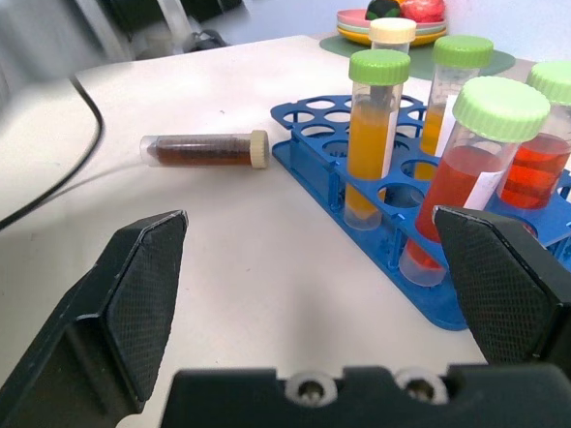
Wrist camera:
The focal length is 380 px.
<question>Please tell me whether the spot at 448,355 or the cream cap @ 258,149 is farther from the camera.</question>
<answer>the cream cap @ 258,149</answer>
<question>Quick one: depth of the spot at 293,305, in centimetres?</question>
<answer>21.8 centimetres</answer>
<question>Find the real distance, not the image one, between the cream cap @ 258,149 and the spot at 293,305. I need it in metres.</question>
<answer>0.162 metres</answer>
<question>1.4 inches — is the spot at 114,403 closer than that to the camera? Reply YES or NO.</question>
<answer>NO</answer>
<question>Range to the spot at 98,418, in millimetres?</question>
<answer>62 millimetres</answer>
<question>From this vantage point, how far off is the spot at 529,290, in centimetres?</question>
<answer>6.5 centimetres</answer>
